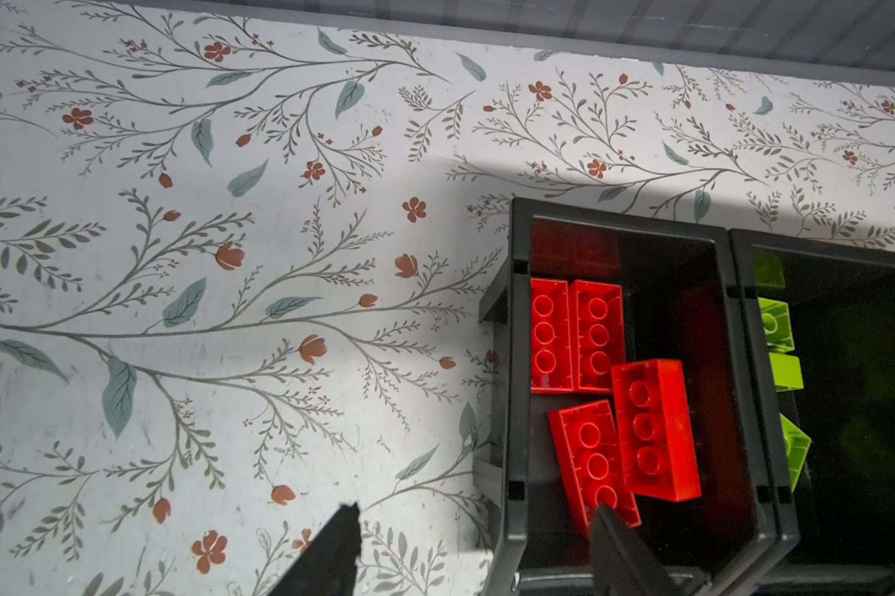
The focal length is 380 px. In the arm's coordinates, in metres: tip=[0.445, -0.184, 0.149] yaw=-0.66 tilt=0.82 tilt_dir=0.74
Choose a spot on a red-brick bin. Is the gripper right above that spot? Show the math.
Red-brick bin: pixel (517, 348)
Going straight down, the gripper lands at: (431, 483)
Gap right in the image: about 0.029 m
Gap up in the image: about 0.055 m
Image right, in the arm's axes = (cos(yaw), sin(yaw)) = (cos(-0.66), sin(-0.66)) = (0.790, -0.613)
Image up, in the arm's axes = (-sin(yaw), cos(yaw)) = (0.613, 0.790)
Move = gap right * image right + gap up * image up = 0.029 * (0.790, -0.613) + 0.055 * (0.613, 0.790) = (0.057, 0.026) m
Goal = tip + move = (0.445, -0.184) + (0.057, 0.026) = (0.502, -0.158) m
Length of the move = sqrt(0.057^2 + 0.026^2) = 0.063 m
Lined up (within 0.02 m)? 0.063 >= 0.02, so no
